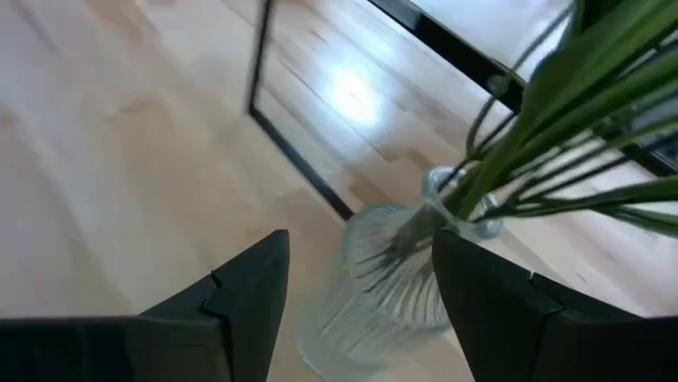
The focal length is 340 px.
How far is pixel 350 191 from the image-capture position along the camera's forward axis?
11.05 inches

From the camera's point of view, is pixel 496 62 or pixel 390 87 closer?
pixel 496 62

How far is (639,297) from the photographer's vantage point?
0.993ft

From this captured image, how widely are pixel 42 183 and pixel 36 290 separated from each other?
0.070 meters

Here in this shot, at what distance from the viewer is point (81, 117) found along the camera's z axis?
24.5 cm

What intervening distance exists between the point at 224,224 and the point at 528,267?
0.245 m

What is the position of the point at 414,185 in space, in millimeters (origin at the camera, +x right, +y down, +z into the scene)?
(69, -3, 309)

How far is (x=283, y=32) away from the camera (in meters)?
0.410

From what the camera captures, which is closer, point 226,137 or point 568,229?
point 226,137

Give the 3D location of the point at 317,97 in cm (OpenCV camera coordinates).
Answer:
(-2.1, -9.3, 35.0)

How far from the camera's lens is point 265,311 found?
80 millimetres

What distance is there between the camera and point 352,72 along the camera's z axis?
1.312ft

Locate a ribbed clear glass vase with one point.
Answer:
(381, 280)

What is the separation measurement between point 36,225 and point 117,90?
127 millimetres

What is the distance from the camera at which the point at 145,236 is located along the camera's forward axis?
206 mm

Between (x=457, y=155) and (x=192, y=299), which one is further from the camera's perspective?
(x=457, y=155)

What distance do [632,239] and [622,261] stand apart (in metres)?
0.047

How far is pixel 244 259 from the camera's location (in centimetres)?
8.2
